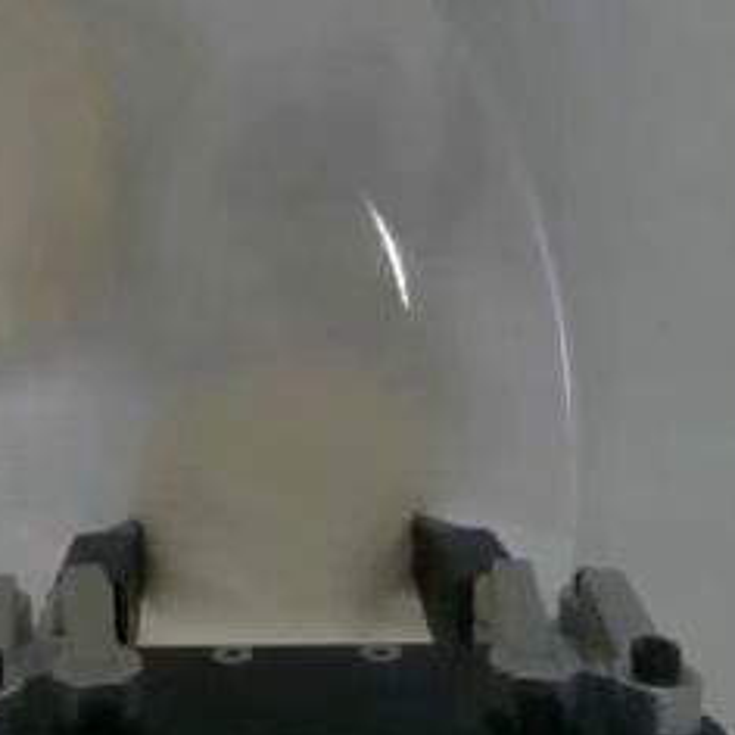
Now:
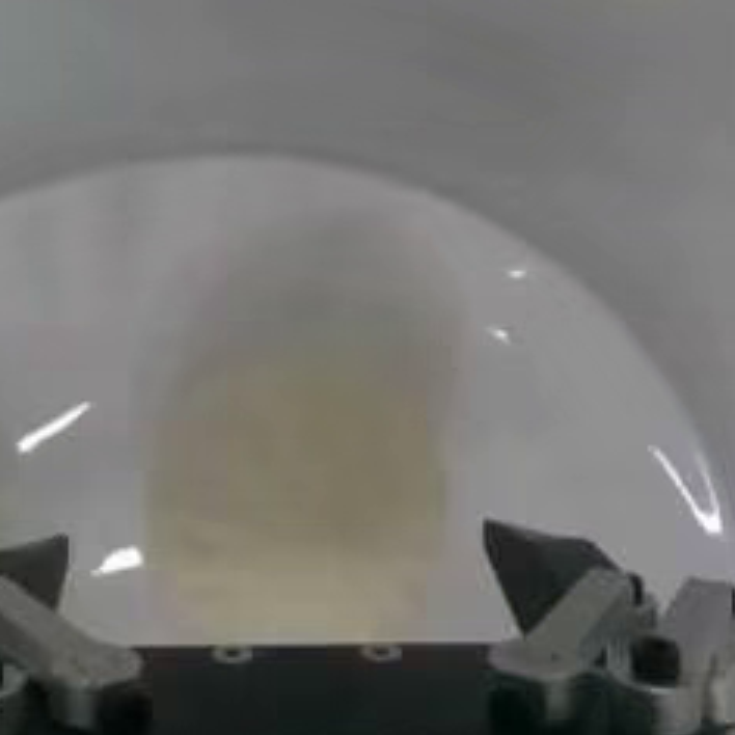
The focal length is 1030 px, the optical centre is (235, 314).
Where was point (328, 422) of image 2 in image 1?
out of view
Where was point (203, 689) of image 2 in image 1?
on the gripper
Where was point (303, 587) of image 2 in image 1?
out of view
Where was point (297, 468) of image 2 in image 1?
out of view
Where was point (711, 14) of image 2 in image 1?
out of view
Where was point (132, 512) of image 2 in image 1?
out of view
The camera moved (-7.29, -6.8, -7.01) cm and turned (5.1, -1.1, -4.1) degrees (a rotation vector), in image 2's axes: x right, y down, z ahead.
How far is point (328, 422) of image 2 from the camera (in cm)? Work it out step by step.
Same point in image 1: out of view, so can't triangulate
Estimated depth: about 28.4 cm
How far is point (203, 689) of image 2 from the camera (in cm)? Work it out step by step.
Same point in image 1: it moves with the camera, so can't triangulate
Estimated depth: about 15.7 cm
